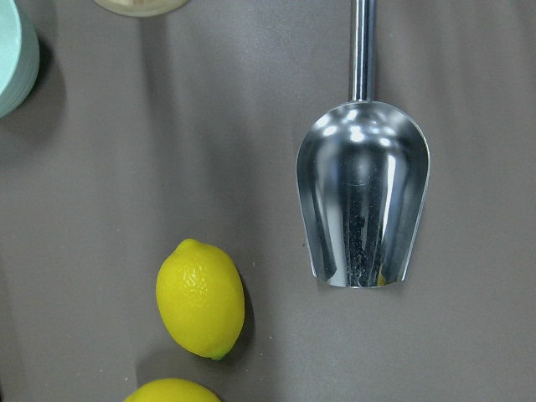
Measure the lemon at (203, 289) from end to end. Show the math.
Actual span ≈ 7.6 cm
Endpoints: (184, 347), (217, 248)
Apparent span = √((217 − 184)² + (347 − 248)²) = 104 px
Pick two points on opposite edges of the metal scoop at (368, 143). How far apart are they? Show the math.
Actual span ≈ 8.9 cm
Endpoints: (302, 143), (425, 143)
Apparent span = 425 − 302 = 123 px
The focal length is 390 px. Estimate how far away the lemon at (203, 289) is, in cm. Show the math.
Depth = focal length × actual span / apparent span = 390 × 7.6 / 104 = 28.5 cm
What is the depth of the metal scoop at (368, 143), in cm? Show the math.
Depth = focal length × actual span / apparent span = 390 × 8.9 / 123 = 28.2 cm
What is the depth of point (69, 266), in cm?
35.3
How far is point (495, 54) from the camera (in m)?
0.32
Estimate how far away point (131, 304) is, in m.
0.35
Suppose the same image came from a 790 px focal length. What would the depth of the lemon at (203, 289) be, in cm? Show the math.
Depth = focal length × actual span / apparent span = 790 × 7.6 / 104 = 57.7 cm
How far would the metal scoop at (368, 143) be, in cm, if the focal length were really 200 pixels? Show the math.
Depth = focal length × actual span / apparent span = 200 × 8.9 / 123 = 14.5 cm
